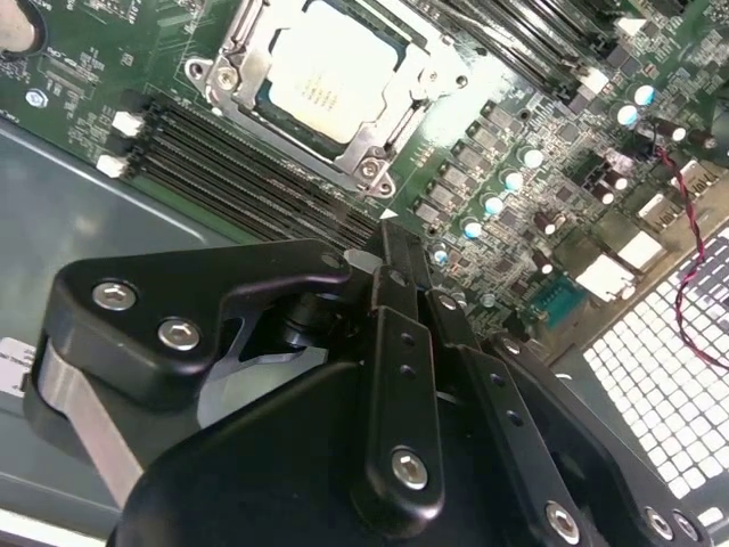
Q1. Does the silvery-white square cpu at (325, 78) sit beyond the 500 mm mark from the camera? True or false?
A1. False.

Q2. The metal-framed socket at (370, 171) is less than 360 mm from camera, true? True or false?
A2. True.

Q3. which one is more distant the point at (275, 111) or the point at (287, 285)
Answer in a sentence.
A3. Given the point at (275, 111) and the point at (287, 285), the farther one from the lens is the point at (275, 111).

